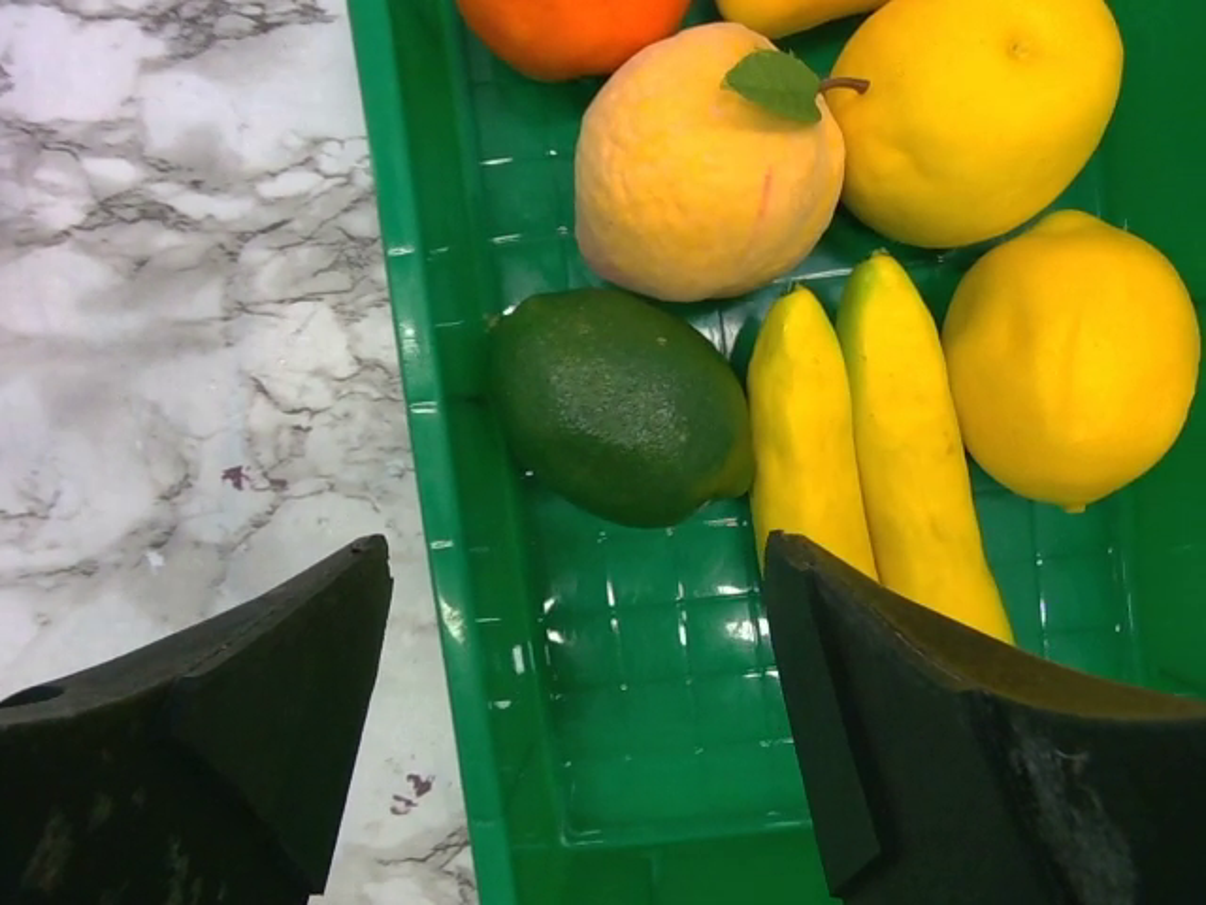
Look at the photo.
The green avocado is roughly 6.8 cm across.
The range from the camera to the orange is 20.4 cm.
The camera is separated from the green avocado by 20.5 cm.
From the lens, the green tray is about 20.7 cm away.
